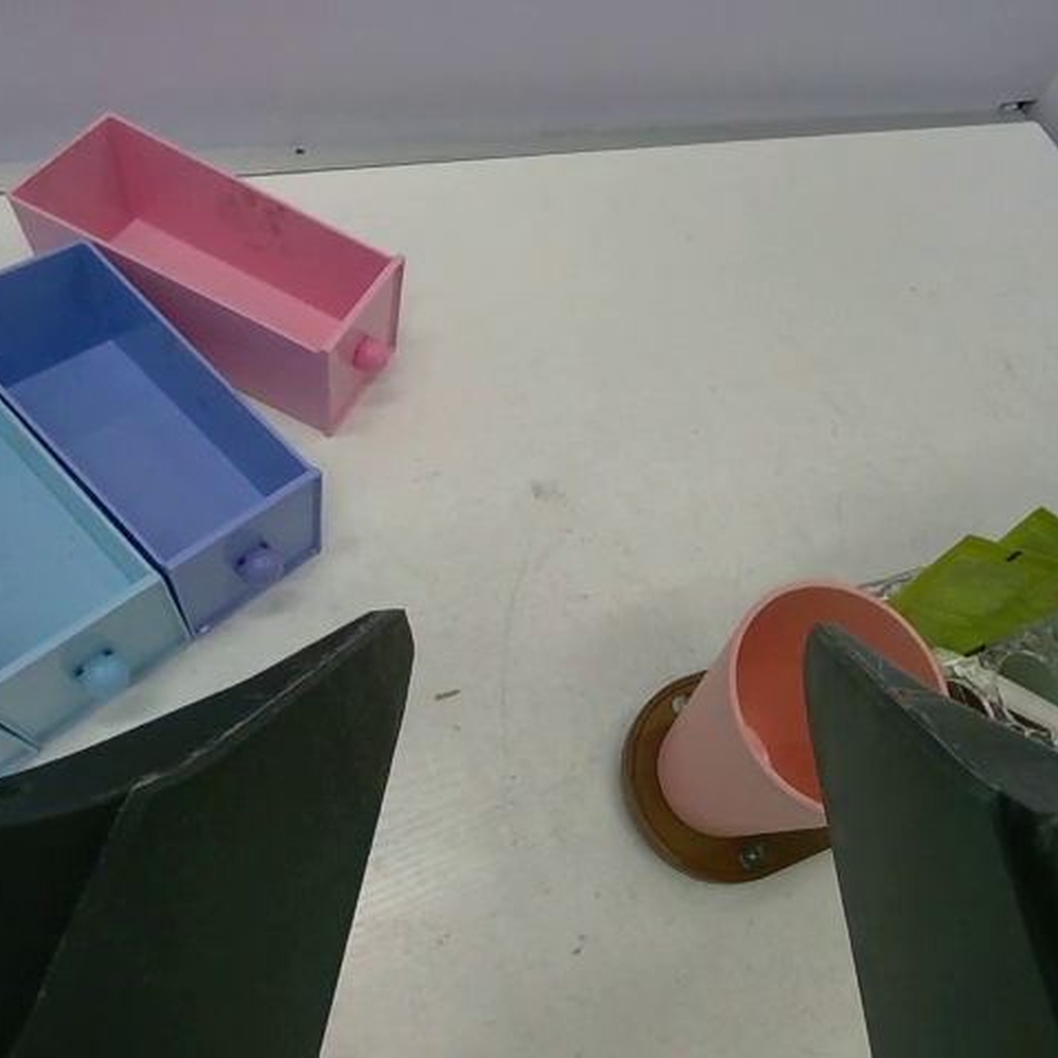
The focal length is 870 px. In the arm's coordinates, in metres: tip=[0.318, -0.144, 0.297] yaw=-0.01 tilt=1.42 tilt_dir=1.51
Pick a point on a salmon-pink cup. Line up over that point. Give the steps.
Salmon-pink cup: at (737, 770)
Going straight down, the gripper lands at: (447, 883)
Gap right in the image ≈ 0.086 m
Gap up in the image ≈ 0.023 m
Image right, in the arm's axes = (cos(yaw), sin(yaw)) = (cos(-0.01), sin(-0.01)) = (1.000, -0.010)
Image up, in the arm's axes = (-sin(yaw), cos(yaw)) = (0.010, 1.000)
Move = gap right × image right + gap up × image up = 0.086 × (1.000, -0.010) + 0.023 × (0.010, 1.000) = (0.086, 0.022) m
Goal = tip + move = (0.318, -0.144) + (0.086, 0.022) = (0.404, -0.122) m
Length of the move = √(0.086² + 0.022²) = 0.089 m
Lined up to begin with (within 0.02 m)? 0.089 ≥ 0.02, so no
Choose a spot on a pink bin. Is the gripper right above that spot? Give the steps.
Pink bin: at (281, 298)
Going straight down, the gripper lands at: (447, 883)
Gap right in the image ≈ -0.131 m
Gap up in the image ≈ 0.300 m
Image right, in the arm's axes = (cos(yaw), sin(yaw)) = (cos(-0.01), sin(-0.01)) = (1.000, -0.010)
Image up, in the arm's axes = (-sin(yaw), cos(yaw)) = (0.010, 1.000)
Move = gap right × image right + gap up × image up = -0.131 × (1.000, -0.010) + 0.300 × (0.010, 1.000) = (-0.128, 0.301) m
Goal = tip + move = (0.318, -0.144) + (-0.128, 0.301) = (0.190, 0.157) m
Length of the move = √((-0.128)² + 0.301²) = 0.327 m
Lined up (within 0.02 m)? 0.327 ≥ 0.02, so no
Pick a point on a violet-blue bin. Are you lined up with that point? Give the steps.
Violet-blue bin: at (219, 501)
Going straight down, the gripper lands at: (447, 883)
Gap right in the image ≈ -0.135 m
Gap up in the image ≈ 0.171 m
Image right, in the arm's axes = (cos(yaw), sin(yaw)) = (cos(-0.01), sin(-0.01)) = (1.000, -0.010)
Image up, in the arm's axes = (-sin(yaw), cos(yaw)) = (0.010, 1.000)
Move = gap right × image right + gap up × image up = -0.135 × (1.000, -0.010) + 0.171 × (0.010, 1.000) = (-0.133, 0.172) m
Goal = tip + move = (0.318, -0.144) + (-0.133, 0.172) = (0.185, 0.028) m
Length of the move = √((-0.133)² + 0.172²) = 0.217 m
Lined up (within 0.02 m)? 0.217 ≥ 0.02, so no
